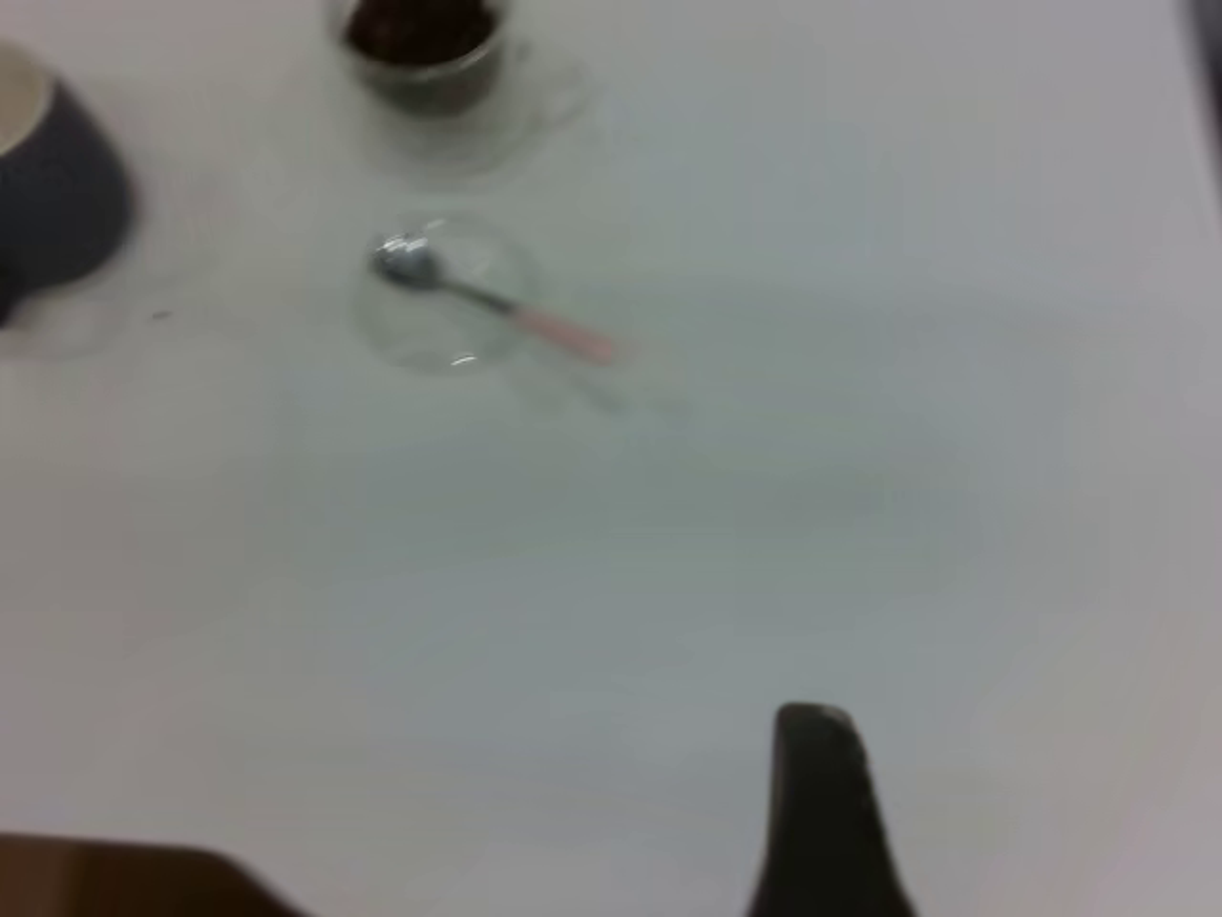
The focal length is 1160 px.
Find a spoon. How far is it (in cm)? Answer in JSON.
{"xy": [405, 258], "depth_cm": 56.5}
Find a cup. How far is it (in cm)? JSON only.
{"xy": [65, 191], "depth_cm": 52.6}
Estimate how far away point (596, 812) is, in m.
0.46
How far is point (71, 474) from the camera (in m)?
0.52
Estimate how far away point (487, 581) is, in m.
0.50
